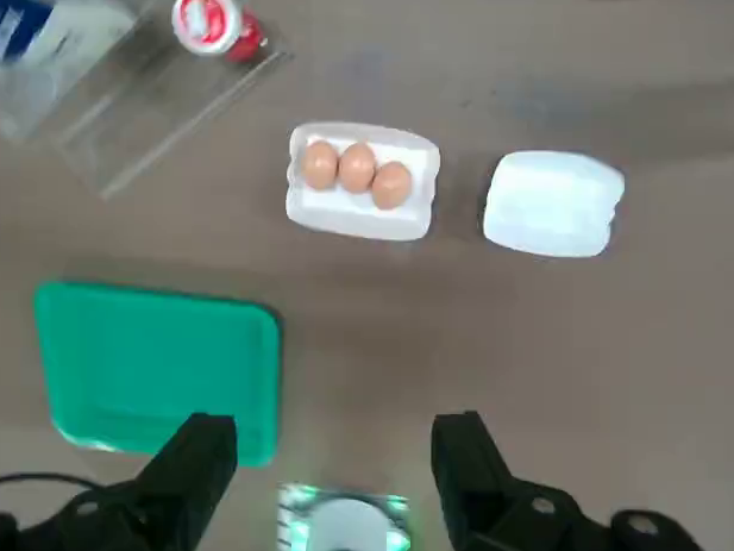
[request] 1000 mm: is the snack box at pixel column 552, row 204 farther than that from the camera? True or false?
[reply] False
[request] What's the as-the-crow-flies distance from pixel column 292, row 444 to pixel column 434, row 346? No need to be exact. Use a full sentence.
[reply] The distance of pixel column 292, row 444 from pixel column 434, row 346 is about 272 mm.
[request] Let me know the depth of pixel column 361, row 6. No need to be exact. Use a full sentence.
[reply] Seen from the camera, pixel column 361, row 6 lies at a depth of 498 mm.
[request] Tell me whether pixel column 434, row 346 is closer to the camera than pixel column 223, row 525. True or false?
[reply] True
[request] Tell me the distance between the snack box at pixel column 552, row 204 and pixel column 361, row 6. No need to be exact. Use a full sentence.
[reply] The direct distance between the snack box at pixel column 552, row 204 and pixel column 361, row 6 works out to 313 mm.
[request] Determine whether pixel column 572, row 384 is located at a distance greater than 300 mm from the camera. True or false?
[reply] True
[request] the camera and pixel column 618, row 290 less than 1300 mm apart? True or false?
[reply] True
[request] farther from camera: pixel column 292, row 444 or pixel column 708, row 152? Use a full sentence.
[reply] Comparing how far pixel column 292, row 444 and pixel column 708, row 152 are from the camera, the farther is pixel column 292, row 444.
